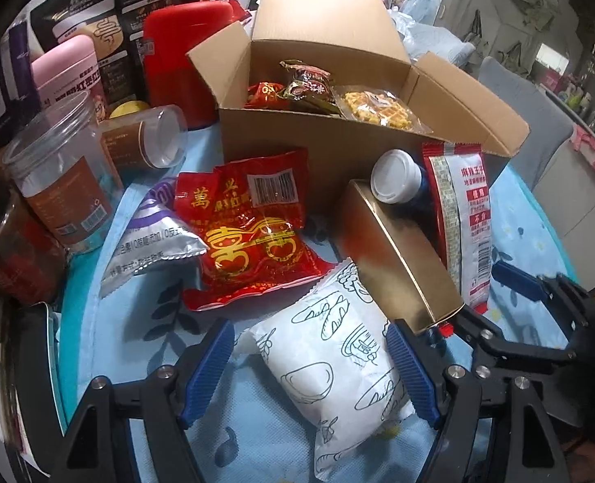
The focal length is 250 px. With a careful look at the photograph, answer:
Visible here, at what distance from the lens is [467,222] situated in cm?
13.6

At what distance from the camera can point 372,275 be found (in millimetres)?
144

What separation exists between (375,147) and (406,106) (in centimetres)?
22.5

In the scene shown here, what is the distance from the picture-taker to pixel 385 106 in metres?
0.271

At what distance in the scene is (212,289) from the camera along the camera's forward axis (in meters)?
0.131

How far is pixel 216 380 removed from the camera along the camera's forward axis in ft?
0.285

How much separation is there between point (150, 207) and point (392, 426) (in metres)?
0.187

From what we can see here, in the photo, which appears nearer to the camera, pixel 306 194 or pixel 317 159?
pixel 317 159

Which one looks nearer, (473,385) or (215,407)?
(473,385)

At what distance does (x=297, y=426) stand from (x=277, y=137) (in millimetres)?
163

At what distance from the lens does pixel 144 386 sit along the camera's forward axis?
0.062 meters

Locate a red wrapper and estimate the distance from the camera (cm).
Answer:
(264, 94), 25.5 cm

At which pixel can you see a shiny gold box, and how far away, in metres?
(394, 259), 0.129 metres

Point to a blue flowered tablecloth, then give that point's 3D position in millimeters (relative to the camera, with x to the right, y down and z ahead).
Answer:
[244,459], at (-31, 119, 96)

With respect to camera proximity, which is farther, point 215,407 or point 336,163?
point 336,163

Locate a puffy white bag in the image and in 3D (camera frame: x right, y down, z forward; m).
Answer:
(342, 370), at (0.019, 0.055, 0.096)

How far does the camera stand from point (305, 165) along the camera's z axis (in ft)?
0.487

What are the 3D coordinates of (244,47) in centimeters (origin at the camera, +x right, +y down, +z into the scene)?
(-5.9, -20.6, 20.4)

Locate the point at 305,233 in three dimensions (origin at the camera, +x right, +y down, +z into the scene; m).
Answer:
(0.006, -0.006, 0.184)

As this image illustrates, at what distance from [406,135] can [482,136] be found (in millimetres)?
137

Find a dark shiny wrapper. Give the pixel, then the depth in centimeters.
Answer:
[309, 83], 24.9 centimeters

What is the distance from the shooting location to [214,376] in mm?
85
